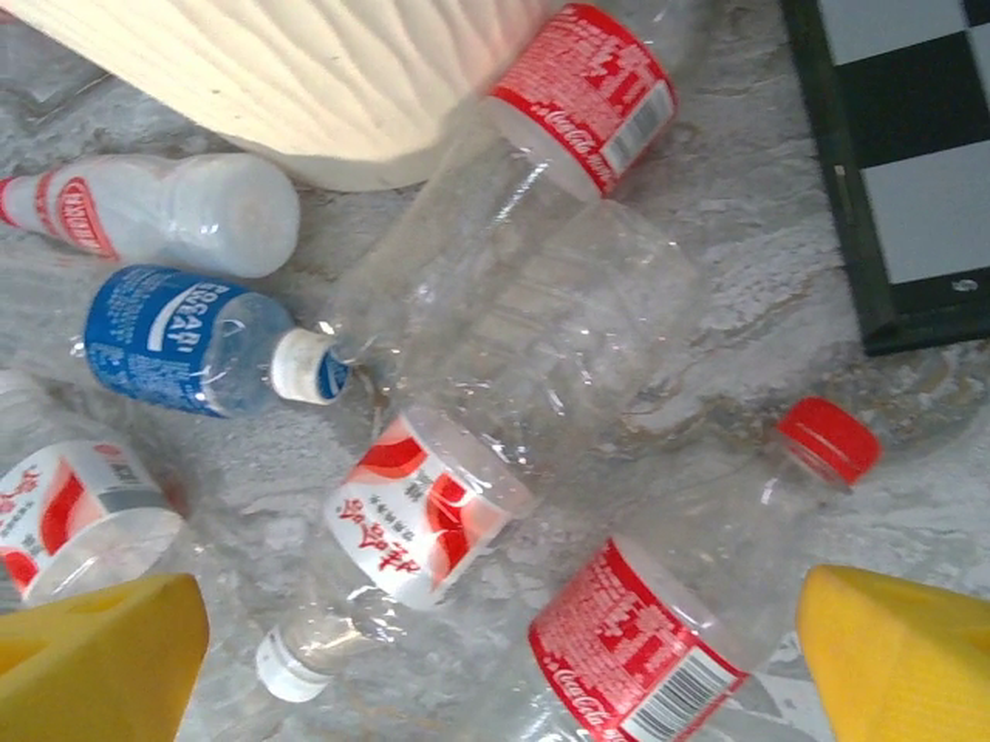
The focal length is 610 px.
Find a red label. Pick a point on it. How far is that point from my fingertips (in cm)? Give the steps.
Where the fingertips would meet: pixel (503, 600), depth ≈ 9.3 cm
Red label: pixel (585, 81), depth ≈ 21.4 cm
Ahead = object depth − fingertip depth = 21.4 − 9.3 = 12.1 cm
Right of the fingertips ≈ 3.0 cm
Down from the fingertips ≈ -13.9 cm
Total distance = √(ahead² + right² + down²) = √(12.1² + 3.0² + (-13.9)²) = 18.7 cm
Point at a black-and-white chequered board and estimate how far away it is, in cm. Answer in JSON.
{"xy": [894, 70], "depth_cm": 20.4}
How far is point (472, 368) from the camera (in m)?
0.22
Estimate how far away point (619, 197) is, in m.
0.27
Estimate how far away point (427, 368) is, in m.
0.23
